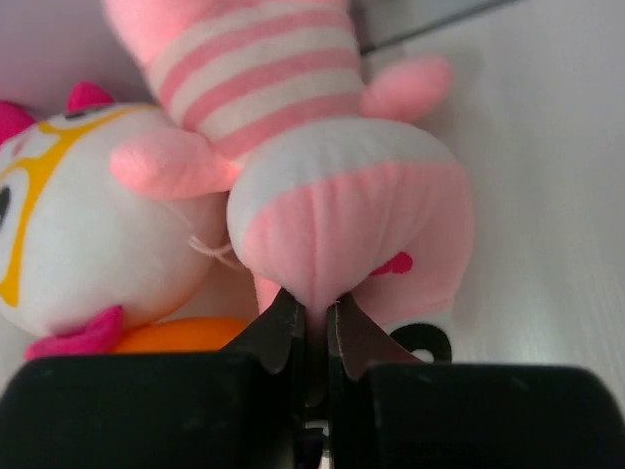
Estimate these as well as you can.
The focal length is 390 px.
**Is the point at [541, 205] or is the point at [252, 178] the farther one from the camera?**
the point at [541, 205]

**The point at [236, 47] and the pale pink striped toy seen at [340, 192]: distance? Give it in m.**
0.077 meters

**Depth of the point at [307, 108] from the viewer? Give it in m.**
0.148 meters

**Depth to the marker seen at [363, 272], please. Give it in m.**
I don't see a marker.

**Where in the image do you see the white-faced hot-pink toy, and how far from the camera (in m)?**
[80, 233], 0.145 meters

